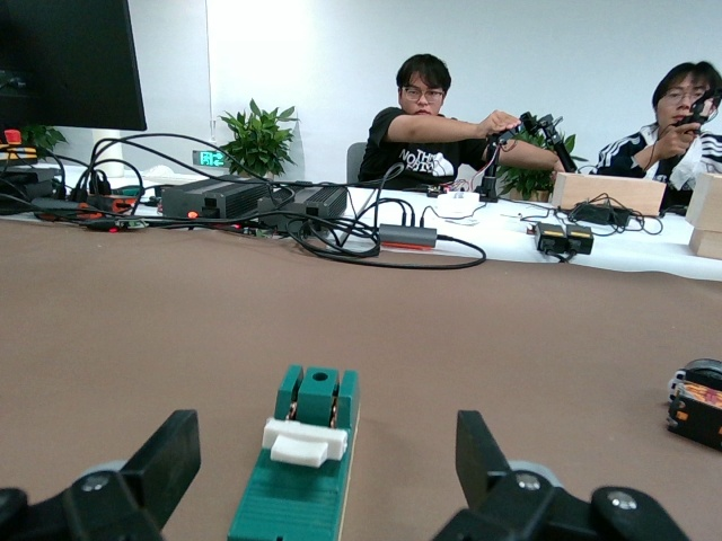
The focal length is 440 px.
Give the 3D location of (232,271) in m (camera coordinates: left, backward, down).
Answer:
(0.162, -0.541, -0.006)

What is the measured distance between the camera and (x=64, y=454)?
0.793 ft

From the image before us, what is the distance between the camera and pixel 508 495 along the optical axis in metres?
0.10

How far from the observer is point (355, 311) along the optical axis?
1.478ft

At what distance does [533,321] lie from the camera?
0.45m

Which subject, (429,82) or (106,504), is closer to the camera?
(106,504)

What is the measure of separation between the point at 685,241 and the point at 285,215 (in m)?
0.83

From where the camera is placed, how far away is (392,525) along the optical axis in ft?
0.69

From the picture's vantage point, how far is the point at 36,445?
0.25 metres

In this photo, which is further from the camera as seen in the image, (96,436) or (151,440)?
(96,436)

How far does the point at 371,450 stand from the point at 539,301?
1.074 ft

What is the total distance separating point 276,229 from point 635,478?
1.891 ft

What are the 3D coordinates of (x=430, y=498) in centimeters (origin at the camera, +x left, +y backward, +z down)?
(-3.5, -22.9, 11.8)

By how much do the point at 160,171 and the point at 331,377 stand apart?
3.925ft

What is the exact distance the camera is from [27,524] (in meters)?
0.10

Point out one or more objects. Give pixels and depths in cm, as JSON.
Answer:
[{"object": "switch", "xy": [301, 486], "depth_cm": 19.4}]

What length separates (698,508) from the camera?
0.769 feet

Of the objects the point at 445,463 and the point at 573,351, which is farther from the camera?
the point at 573,351
